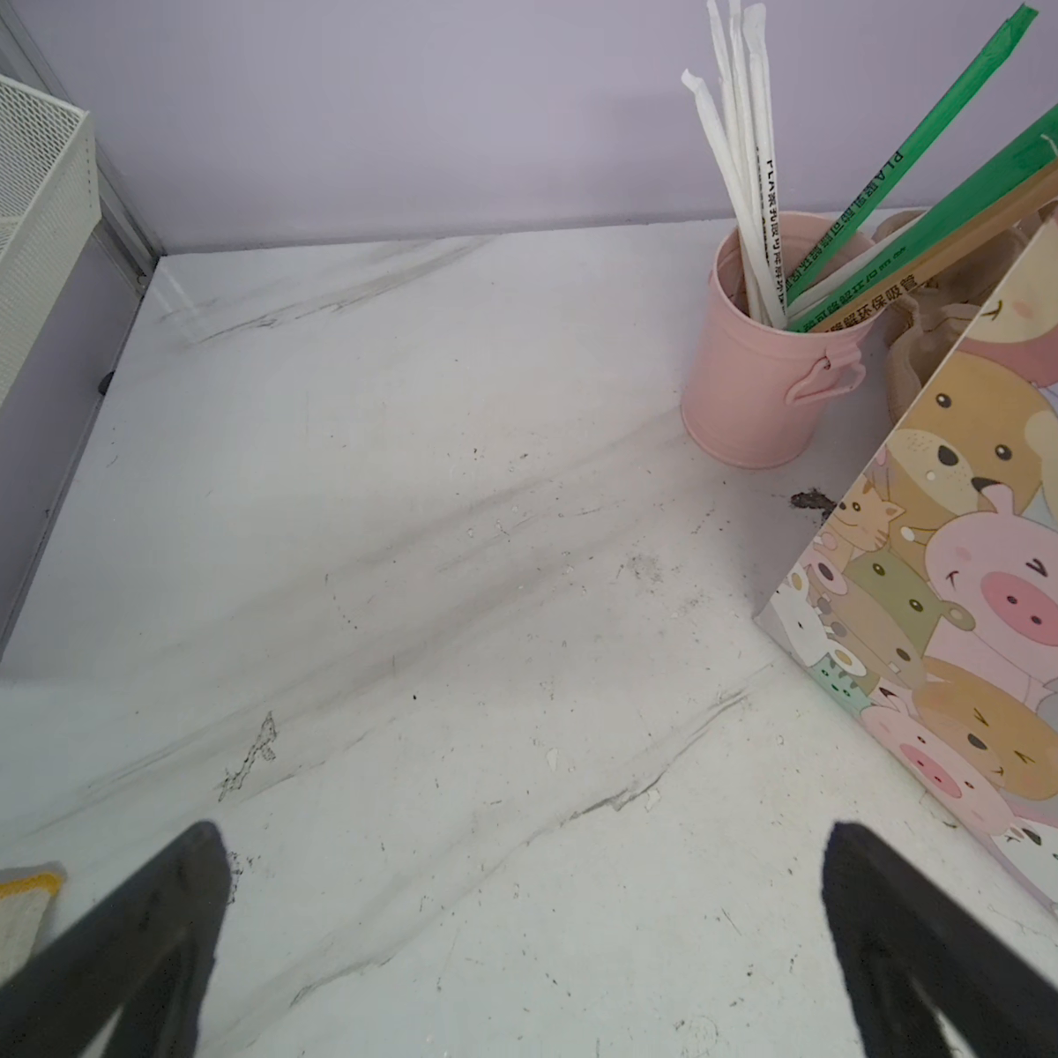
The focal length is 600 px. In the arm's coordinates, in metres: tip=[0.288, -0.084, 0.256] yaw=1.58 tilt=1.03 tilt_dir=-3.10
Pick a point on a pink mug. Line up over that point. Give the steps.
Pink mug: at (768, 376)
Spot straight below the gripper: (555, 905)
Gap right in the picture ≈ 0.130 m
Gap up in the picture ≈ 0.235 m
Picture right, in the arm's axes = (cos(yaw), sin(yaw)) = (cos(1.58), sin(1.58)) = (-0.009, 1.000)
Picture up, in the arm's axes = (-sin(yaw), cos(yaw)) = (-1.000, -0.009)
Move = gap right × picture right + gap up × picture up = 0.130 × (-0.009, 1.000) + 0.235 × (-1.000, -0.009) = (-0.236, 0.128) m
Target = tip + move = (0.288, -0.084) + (-0.236, 0.128) = (0.052, 0.044) m
Distance to move = √((-0.236)² + 0.128²) = 0.268 m
Lined up to begin with (within 0.02 m)? 0.268 ≥ 0.02, so no
